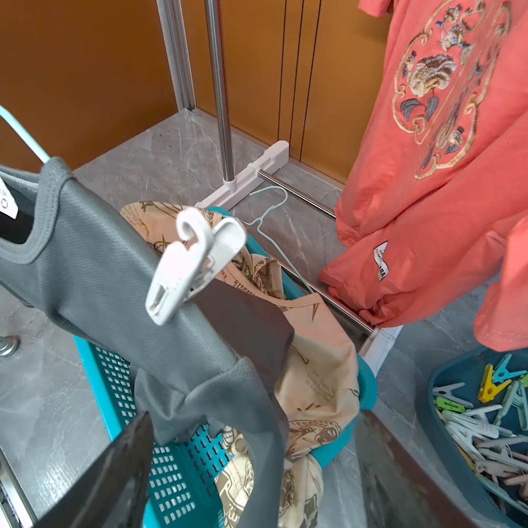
<question>What is the fingertip distance to the white clothespin at pixel [188, 268]? (Unit: m)</question>
<answer>0.064</answer>
<question>Checking alignment with the pale clothespin at pixel [443, 391]: does the arm go left or right?</question>
<answer>right</answer>
<question>Give the along-axis distance from the fingertip plane to the pale clothespin at pixel [443, 391]. (Unit: m)</question>
<answer>0.230</answer>
